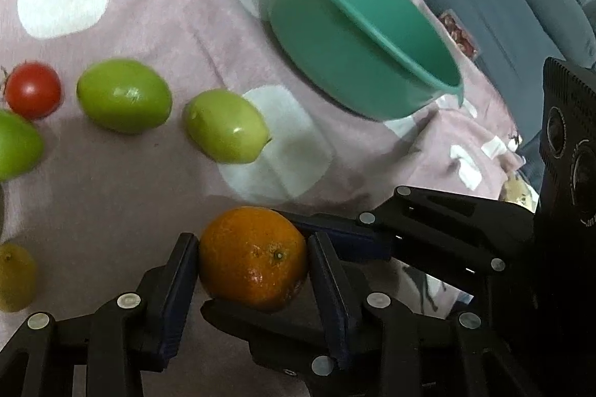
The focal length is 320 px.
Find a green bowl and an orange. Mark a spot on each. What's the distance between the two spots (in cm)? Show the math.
Green bowl: at (345, 24), depth ≈ 18.4 cm
Orange: at (250, 253), depth ≈ 10.1 cm
Difference across the image ≈ 13.1 cm
Depth difference = 18.4 - 10.1 = 8.3 cm
Total distance = sqrt(difference across the image^2 + depth difference^2) = sqrt(13.1^2 + 8.3^2) = 15.5 cm
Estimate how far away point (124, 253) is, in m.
0.129
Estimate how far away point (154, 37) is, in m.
0.186
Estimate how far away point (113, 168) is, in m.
0.145
